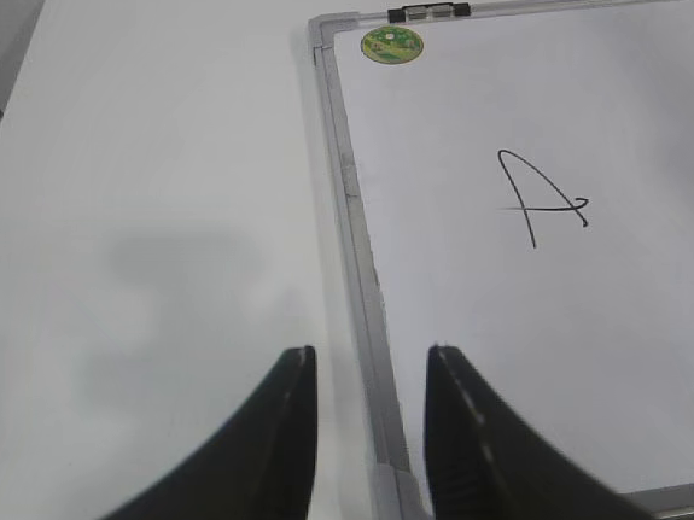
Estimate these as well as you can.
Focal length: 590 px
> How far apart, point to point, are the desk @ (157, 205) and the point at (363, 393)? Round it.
8 in.
